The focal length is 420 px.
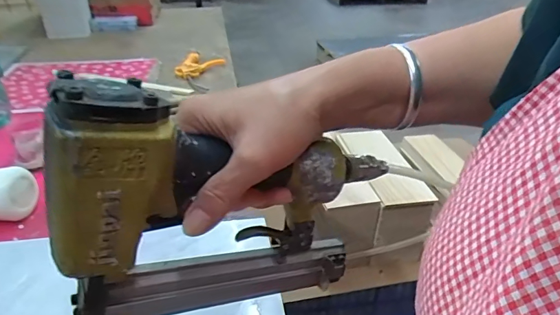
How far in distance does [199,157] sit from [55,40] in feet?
3.761

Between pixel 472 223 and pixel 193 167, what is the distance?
0.501ft

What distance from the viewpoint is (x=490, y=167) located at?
0.193m

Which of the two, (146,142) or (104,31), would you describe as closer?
(146,142)

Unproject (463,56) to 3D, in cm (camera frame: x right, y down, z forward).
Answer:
(13.6, -7.5, 31.5)

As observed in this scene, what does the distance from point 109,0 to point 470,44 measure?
4.030 ft

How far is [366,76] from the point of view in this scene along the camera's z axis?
28.1 cm

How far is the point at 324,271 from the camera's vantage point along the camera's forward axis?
0.358m

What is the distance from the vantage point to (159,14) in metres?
1.384

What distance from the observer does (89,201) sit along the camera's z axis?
0.215 metres

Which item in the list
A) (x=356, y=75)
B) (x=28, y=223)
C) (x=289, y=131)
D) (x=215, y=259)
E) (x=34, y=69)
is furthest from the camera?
(x=34, y=69)

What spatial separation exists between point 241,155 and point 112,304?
0.414ft

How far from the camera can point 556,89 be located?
166 millimetres

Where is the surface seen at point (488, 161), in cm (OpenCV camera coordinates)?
(9.5, 0.2, 19.5)

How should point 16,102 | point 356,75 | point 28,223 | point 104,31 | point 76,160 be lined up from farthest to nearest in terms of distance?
point 104,31 → point 16,102 → point 28,223 → point 356,75 → point 76,160

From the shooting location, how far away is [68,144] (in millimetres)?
198

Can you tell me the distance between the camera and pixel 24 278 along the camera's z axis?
42.7 cm

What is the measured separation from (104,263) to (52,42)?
3.738ft

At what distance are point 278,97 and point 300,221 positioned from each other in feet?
0.371

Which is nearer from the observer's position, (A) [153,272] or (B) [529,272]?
(B) [529,272]

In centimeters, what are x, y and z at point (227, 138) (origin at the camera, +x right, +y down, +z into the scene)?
(-3.3, -1.2, 26.3)

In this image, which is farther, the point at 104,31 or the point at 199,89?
the point at 104,31

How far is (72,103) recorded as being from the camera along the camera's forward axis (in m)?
0.200
